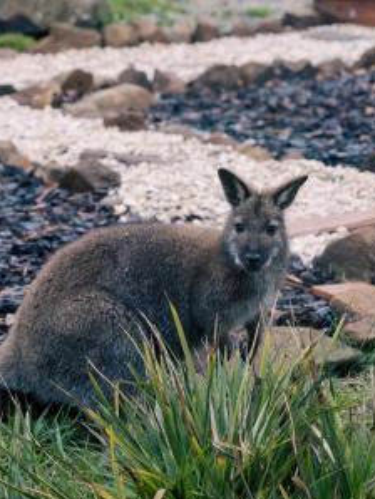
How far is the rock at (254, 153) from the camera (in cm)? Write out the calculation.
Opposite edges: (236, 146), (273, 159)
Real span ≈ 32.3 cm
Apparent span = √((273 − 236)² + (159 − 146)²) = 39 px
Focal length ≈ 1170 px
Depth = focal length × real span ÷ apparent span = 1170 × 32.3 ÷ 39 = 969.0 cm
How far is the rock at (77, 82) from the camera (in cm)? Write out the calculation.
Opposite edges: (59, 83), (94, 83)
Real span ≈ 36.3 cm
Apparent span = 94 − 59 = 35 px
Depth = focal length × real span ÷ apparent span = 1170 × 36.3 ÷ 35 = 1213.5 cm
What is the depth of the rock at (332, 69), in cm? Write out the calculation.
Opposite edges: (317, 73), (347, 66)
Real span ≈ 34.2 cm
Apparent span = √((347 − 317)² + (73 − 66)²) = 31 px
Depth = focal length × real span ÷ apparent span = 1170 × 34.2 ÷ 31 = 1290.8 cm
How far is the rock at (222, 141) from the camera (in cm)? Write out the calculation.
Opposite edges: (205, 137), (239, 144)
Real span ≈ 29.8 cm
Apparent span = √((239 − 205)² + (144 − 137)²) = 35 px
Depth = focal length × real span ÷ apparent span = 1170 × 29.8 ÷ 35 = 996.2 cm
